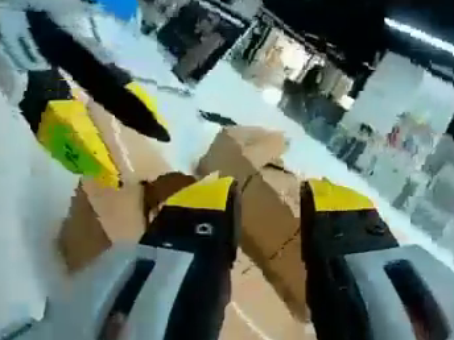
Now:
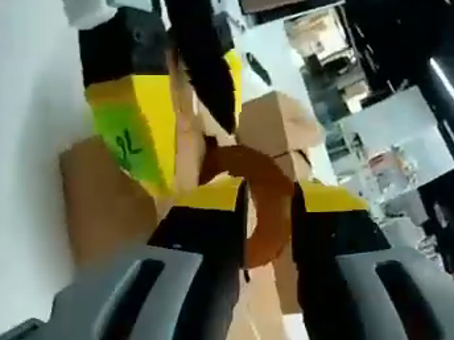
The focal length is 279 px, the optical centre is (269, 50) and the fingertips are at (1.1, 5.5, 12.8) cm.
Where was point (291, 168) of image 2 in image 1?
[266, 185]
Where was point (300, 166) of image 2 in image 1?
[277, 179]
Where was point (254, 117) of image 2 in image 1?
[217, 157]
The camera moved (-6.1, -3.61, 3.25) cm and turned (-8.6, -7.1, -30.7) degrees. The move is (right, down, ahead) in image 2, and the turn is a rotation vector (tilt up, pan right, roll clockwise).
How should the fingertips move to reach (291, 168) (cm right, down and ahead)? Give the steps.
In image 1: (266, 185)
Lens distortion: too large to triangulate
Estimated depth ≈ 30.6 cm
Right of the camera ≈ 2.6 cm
Down from the camera ≈ 13.8 cm
Offset = (right, down, depth) - fingertips = (2.6, 13.8, 30.6) - (1.1, 5.5, 12.8) = (1.5, 8.3, 17.8) cm
Between the fingers? no
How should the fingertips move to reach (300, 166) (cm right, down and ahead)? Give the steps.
In image 1: (277, 179)
Lens distortion: too large to triangulate
Estimated depth ≈ 32.5 cm
Right of the camera ≈ 3.9 cm
Down from the camera ≈ 14.5 cm
Offset = (right, down, depth) - fingertips = (3.9, 14.5, 32.5) - (1.1, 5.5, 12.8) = (2.8, 9.0, 19.7) cm
Between the fingers? no
